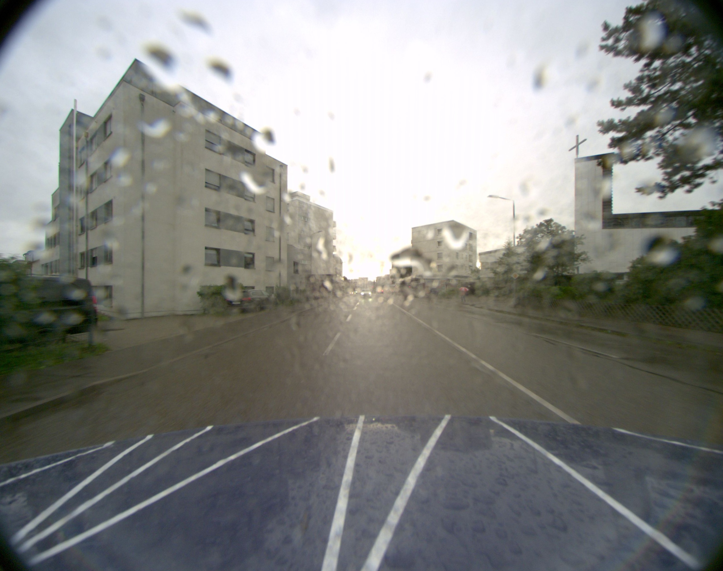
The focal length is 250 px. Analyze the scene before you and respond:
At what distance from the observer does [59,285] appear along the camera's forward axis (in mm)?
6729

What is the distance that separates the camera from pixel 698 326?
8546 mm

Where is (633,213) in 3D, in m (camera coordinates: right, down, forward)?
(30.79, -8.48, 28.88)

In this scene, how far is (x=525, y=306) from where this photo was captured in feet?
60.3

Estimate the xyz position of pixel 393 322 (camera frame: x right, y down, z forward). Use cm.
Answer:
(141, 156, 1168)

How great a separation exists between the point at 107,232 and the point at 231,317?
11.2 meters

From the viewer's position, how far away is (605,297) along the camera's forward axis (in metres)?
14.1

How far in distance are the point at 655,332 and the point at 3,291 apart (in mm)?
17708

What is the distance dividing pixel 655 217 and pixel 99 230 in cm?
5187

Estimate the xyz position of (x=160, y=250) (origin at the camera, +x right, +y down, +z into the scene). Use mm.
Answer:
(-13451, -2507, 16851)

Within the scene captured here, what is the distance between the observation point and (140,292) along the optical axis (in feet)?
52.4

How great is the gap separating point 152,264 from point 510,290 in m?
40.1

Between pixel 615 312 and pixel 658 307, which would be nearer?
pixel 658 307

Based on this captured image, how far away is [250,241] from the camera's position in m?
21.1

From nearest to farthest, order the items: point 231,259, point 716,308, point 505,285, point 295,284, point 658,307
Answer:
point 716,308, point 658,307, point 231,259, point 295,284, point 505,285

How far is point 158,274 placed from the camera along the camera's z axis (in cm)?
1678

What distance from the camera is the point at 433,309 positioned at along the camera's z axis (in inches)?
727

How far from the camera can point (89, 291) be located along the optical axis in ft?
23.4

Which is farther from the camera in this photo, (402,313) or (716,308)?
(402,313)

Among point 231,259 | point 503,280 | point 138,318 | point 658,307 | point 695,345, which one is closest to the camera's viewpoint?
point 695,345

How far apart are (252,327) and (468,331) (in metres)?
8.71

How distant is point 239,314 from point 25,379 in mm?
11116

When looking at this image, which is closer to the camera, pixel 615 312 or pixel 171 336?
pixel 171 336
